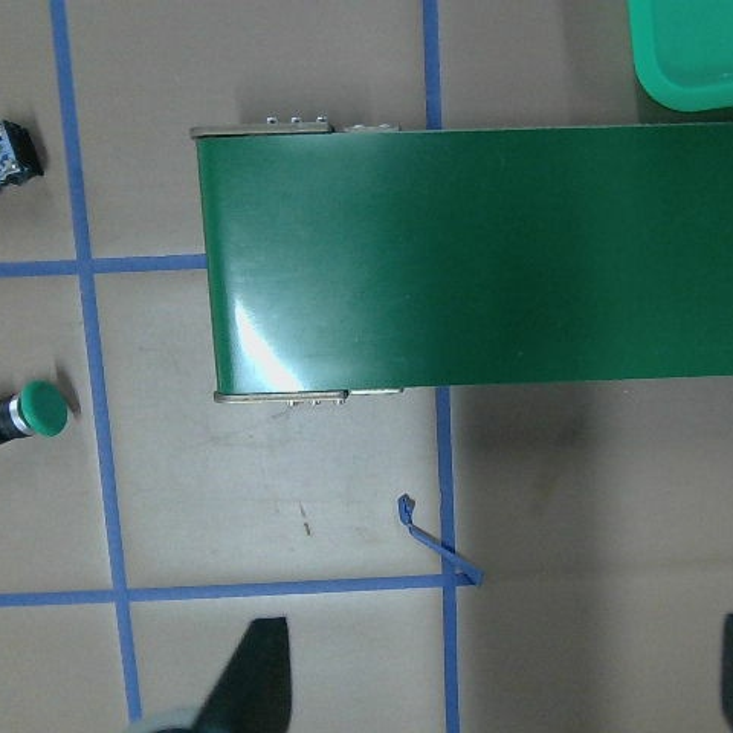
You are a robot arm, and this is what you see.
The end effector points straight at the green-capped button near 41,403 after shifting twenty-eight centimetres left and zero centimetres up.
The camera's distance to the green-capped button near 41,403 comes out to forty-six centimetres.
